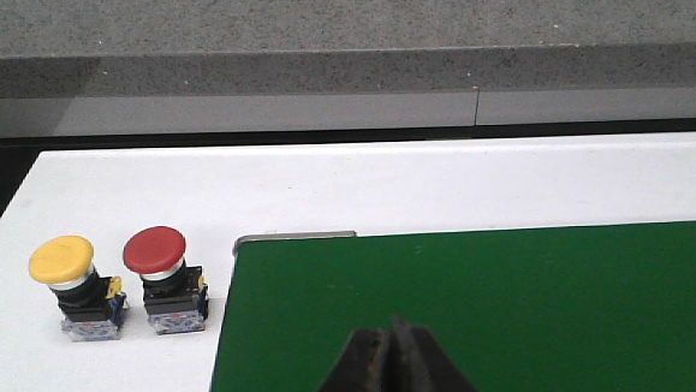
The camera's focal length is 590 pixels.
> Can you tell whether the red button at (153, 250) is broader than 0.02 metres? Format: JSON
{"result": true}
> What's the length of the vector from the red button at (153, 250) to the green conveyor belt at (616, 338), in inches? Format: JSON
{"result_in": 11.0}
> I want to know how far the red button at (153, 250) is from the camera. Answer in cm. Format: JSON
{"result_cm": 37.3}
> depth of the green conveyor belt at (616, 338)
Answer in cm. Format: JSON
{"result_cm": 32.5}
